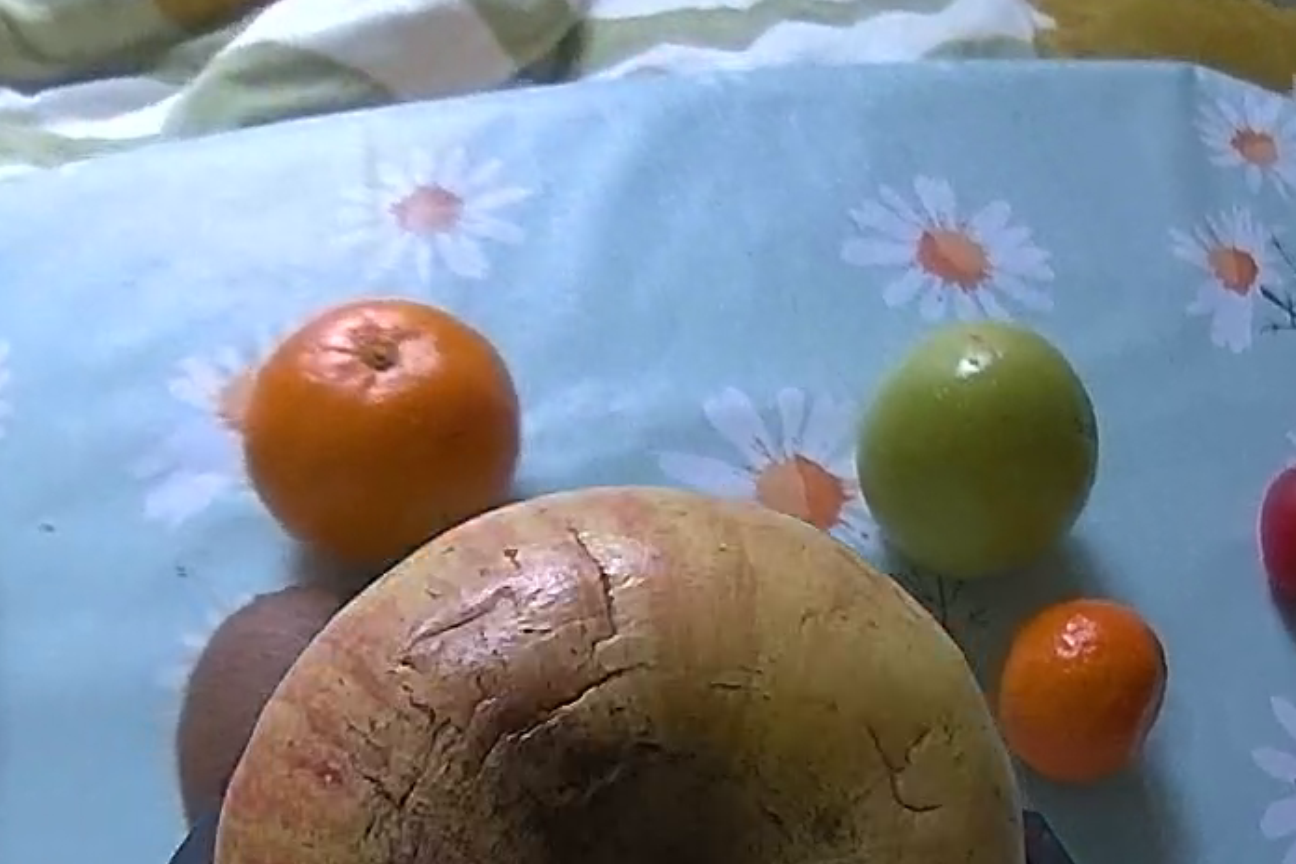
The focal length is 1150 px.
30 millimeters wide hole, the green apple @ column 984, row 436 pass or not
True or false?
False
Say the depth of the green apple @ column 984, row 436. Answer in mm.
222
